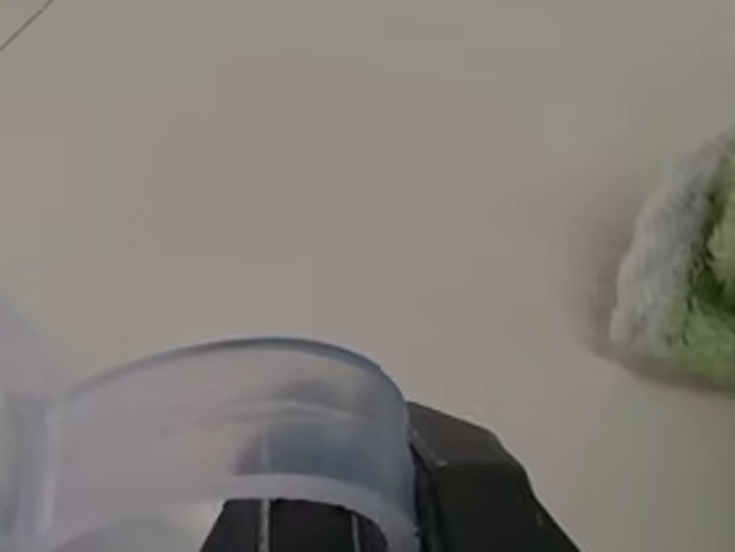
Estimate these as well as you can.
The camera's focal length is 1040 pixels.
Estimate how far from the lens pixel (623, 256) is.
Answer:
From where the picture was taken, pixel (623, 256) is about 7.2 in away.
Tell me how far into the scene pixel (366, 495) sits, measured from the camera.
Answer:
Seen from the camera, pixel (366, 495) lies at a depth of 2.8 in.
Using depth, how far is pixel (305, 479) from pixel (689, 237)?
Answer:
Between pixel (305, 479) and pixel (689, 237), the distance is 4.4 in.
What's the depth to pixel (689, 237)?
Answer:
The distance from the camera to pixel (689, 237) comes out to 6.7 in.
